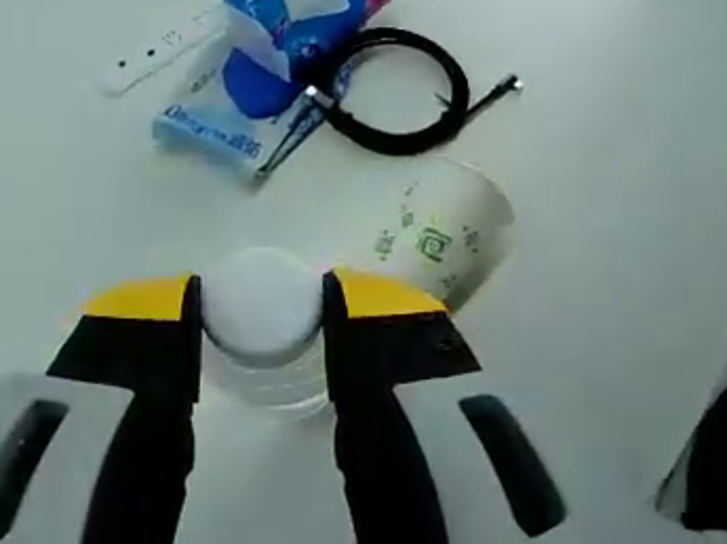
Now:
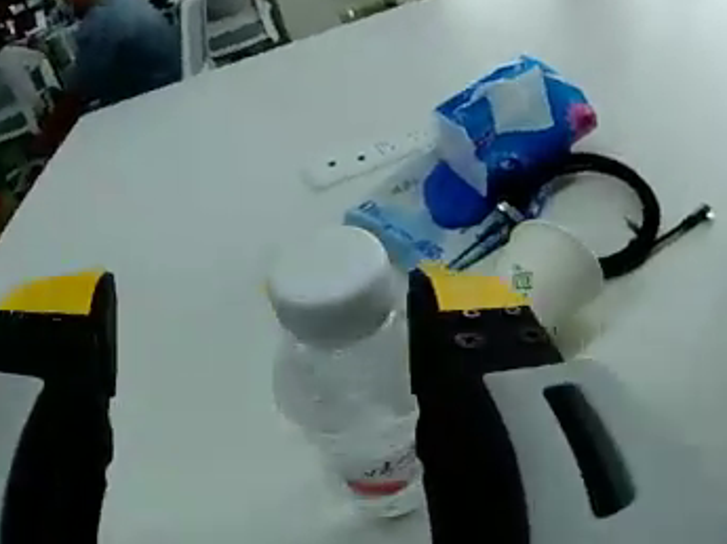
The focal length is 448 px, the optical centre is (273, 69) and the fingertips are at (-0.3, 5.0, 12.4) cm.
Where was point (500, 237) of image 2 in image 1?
[312, 121]
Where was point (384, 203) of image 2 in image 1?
[189, 104]
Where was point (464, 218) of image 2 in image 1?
[271, 105]
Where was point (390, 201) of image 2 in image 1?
[194, 100]
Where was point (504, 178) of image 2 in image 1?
[306, 63]
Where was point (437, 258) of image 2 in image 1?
[257, 154]
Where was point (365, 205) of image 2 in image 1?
[170, 110]
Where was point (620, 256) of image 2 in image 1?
[432, 129]
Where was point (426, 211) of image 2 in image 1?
[232, 104]
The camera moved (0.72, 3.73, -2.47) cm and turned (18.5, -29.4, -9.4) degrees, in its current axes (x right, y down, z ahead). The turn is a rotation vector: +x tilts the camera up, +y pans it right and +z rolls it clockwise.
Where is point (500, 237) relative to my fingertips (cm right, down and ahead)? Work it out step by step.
Same point in image 1: (312, 121)
Lens distortion: too large to triangulate
Depth ≈ 28.9 cm
Right of the camera ≈ 17.1 cm
Down from the camera ≈ 12.6 cm
Offset = (right, down, depth) − fingertips = (17.1, 12.6, 28.9) − (-0.3, 5.0, 12.4) = (17.4, 7.6, 16.5) cm
Would closing now pinch that exact spot? no
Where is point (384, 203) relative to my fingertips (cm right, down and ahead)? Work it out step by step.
Same point in image 1: (189, 104)
Lens distortion: too large to triangulate
Depth ≈ 36.3 cm
Right of the camera ≈ 9.5 cm
Down from the camera ≈ 11.4 cm
Offset = (right, down, depth) − fingertips = (9.5, 11.4, 36.3) − (-0.3, 5.0, 12.4) = (9.8, 6.4, 23.9) cm
Would closing now pinch that exact spot? no
